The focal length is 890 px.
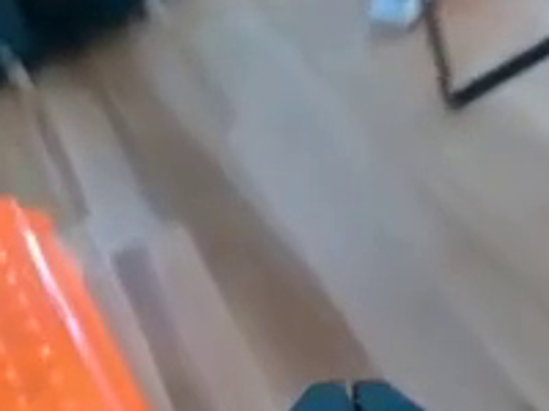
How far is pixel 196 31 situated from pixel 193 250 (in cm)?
20.5

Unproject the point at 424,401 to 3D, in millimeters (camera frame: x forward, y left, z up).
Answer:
(359, -61, -81)

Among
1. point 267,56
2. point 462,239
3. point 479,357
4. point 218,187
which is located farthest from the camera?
point 267,56

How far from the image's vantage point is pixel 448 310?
38.6 centimetres

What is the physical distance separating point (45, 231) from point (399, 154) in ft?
0.613

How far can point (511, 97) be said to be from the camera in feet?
1.553

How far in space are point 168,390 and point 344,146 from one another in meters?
0.168

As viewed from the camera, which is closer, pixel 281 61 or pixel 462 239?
pixel 462 239

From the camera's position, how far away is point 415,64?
1.703ft

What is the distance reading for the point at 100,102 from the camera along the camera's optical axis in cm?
60.1

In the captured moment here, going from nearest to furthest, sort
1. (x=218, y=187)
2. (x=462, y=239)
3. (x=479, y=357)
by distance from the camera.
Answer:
(x=479, y=357), (x=462, y=239), (x=218, y=187)

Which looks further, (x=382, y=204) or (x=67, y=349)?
(x=382, y=204)

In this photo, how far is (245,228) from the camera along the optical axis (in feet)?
1.554

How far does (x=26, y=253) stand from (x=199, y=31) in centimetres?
25.7

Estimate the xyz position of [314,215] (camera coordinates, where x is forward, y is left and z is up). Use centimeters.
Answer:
(46.3, -2.1, -0.6)

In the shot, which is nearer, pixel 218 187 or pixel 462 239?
pixel 462 239

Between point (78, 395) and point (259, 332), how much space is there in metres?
0.102

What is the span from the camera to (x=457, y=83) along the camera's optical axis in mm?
495

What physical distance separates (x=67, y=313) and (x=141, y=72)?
0.265m

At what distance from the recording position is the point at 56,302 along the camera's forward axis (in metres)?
0.387

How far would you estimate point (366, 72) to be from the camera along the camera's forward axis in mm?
530

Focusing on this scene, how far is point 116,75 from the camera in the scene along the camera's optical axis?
61.6 centimetres

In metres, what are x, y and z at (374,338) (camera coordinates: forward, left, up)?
(0.391, -0.045, -0.059)
